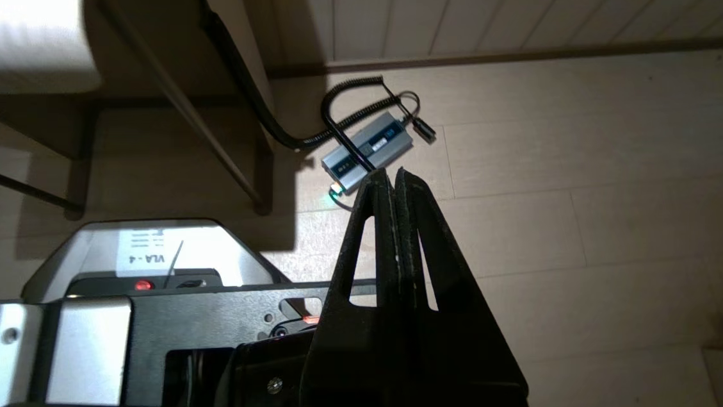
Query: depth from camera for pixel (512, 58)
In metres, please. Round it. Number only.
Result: 1.11
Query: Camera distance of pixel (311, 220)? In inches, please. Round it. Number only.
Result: 41
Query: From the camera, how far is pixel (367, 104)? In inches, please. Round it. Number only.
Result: 44
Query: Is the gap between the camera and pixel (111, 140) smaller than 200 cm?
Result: Yes
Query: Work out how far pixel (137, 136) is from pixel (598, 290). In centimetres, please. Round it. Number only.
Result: 124
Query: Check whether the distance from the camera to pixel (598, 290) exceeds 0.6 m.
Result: Yes
